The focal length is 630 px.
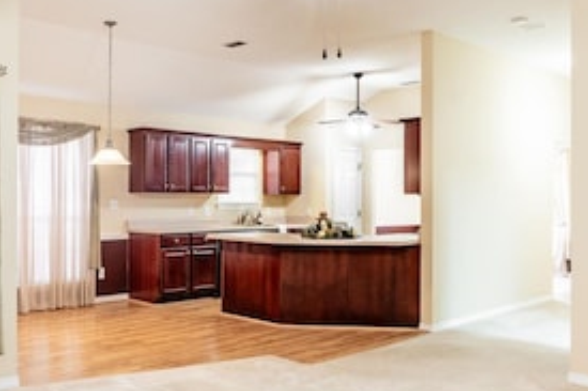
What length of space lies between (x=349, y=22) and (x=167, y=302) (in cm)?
388

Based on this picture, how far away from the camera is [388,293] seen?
6690 millimetres

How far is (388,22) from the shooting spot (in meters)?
6.23

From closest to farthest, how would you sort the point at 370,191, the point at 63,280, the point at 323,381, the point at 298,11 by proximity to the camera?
the point at 323,381
the point at 298,11
the point at 63,280
the point at 370,191

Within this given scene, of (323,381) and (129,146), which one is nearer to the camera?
(323,381)

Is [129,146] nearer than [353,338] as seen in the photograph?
No

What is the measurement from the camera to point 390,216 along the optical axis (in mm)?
10702

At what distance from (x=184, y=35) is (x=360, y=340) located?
11.2ft

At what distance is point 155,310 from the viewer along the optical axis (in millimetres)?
7216

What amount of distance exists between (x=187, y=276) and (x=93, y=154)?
194cm

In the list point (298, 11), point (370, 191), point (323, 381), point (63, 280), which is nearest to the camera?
point (323, 381)

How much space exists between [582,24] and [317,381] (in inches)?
124

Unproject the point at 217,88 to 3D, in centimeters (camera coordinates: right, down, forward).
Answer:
(-104, -140, 826)

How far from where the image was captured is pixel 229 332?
6.17 metres

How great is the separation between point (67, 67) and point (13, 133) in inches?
108

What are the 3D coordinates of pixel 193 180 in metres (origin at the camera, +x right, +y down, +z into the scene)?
(-1.38, -0.20, 8.46)

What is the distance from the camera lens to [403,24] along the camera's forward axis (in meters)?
6.31

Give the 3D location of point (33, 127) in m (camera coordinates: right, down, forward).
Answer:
(-2.95, -0.78, 6.72)

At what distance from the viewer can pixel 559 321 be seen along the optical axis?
7427mm

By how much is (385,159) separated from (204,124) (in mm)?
3091

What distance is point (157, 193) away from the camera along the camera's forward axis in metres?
8.24

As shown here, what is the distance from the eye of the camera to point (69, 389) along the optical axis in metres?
4.04
